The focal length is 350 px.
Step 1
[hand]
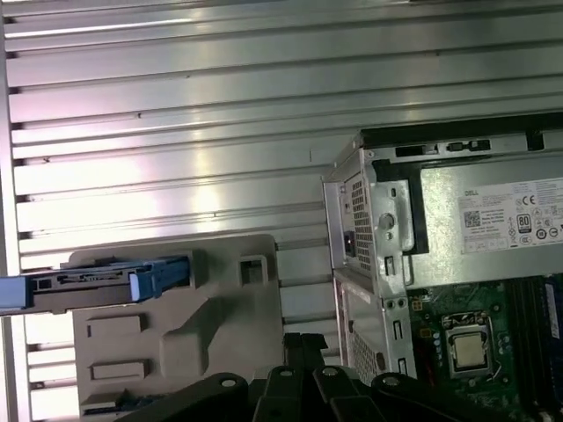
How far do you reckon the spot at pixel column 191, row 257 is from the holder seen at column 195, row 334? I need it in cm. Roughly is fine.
11 cm
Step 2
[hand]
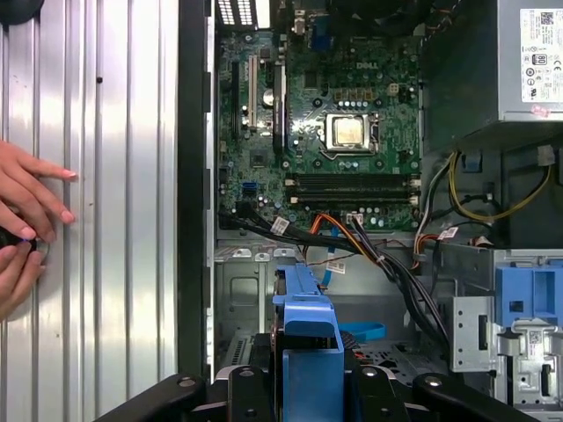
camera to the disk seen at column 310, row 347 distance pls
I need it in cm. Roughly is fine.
12 cm
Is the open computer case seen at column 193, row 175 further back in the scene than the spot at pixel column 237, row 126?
no
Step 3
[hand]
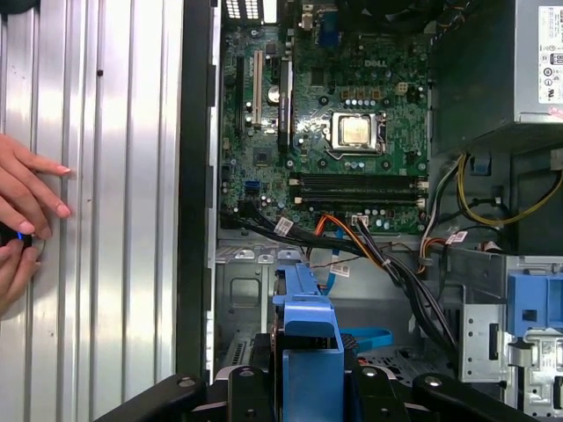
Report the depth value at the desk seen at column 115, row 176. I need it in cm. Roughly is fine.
43 cm
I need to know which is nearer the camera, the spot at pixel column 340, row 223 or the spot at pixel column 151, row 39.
the spot at pixel column 340, row 223
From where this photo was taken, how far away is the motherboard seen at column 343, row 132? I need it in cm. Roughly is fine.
41 cm
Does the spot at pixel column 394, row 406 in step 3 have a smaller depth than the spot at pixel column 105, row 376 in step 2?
yes
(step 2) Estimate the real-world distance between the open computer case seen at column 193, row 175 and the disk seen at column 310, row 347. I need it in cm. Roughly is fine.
19 cm
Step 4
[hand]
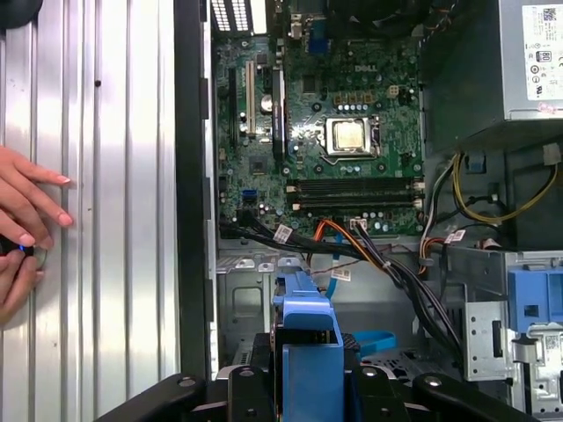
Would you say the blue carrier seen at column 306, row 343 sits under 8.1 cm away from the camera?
no
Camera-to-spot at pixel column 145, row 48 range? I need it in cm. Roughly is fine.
45 cm
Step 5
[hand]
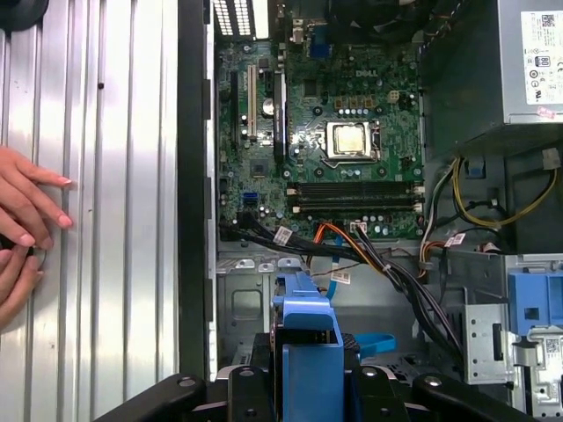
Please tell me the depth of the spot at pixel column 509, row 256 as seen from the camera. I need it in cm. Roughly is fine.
27 cm
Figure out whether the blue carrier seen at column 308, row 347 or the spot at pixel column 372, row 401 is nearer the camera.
the spot at pixel column 372, row 401
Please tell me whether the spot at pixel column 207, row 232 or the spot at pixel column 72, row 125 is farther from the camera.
the spot at pixel column 72, row 125
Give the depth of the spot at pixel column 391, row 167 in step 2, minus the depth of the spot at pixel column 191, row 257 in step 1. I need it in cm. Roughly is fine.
10 cm
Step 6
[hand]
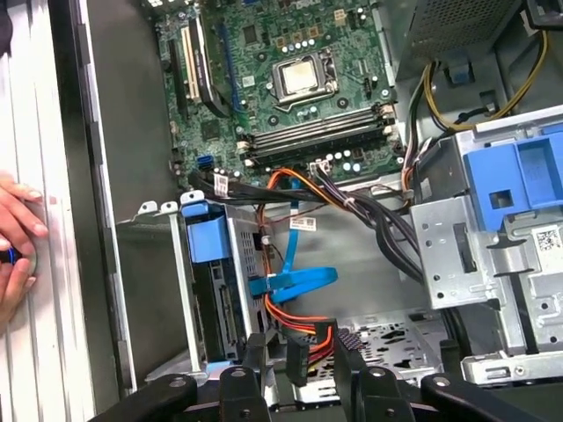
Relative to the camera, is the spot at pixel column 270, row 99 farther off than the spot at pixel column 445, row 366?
yes
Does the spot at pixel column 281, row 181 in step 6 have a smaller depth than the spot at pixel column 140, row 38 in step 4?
yes
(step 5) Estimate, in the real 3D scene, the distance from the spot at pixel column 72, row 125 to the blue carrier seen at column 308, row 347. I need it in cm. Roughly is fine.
46 cm
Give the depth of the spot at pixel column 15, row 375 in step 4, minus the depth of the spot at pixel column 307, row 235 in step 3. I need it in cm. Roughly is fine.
8 cm
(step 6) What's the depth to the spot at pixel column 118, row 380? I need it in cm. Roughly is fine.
23 cm
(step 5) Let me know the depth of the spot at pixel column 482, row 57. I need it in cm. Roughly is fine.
31 cm
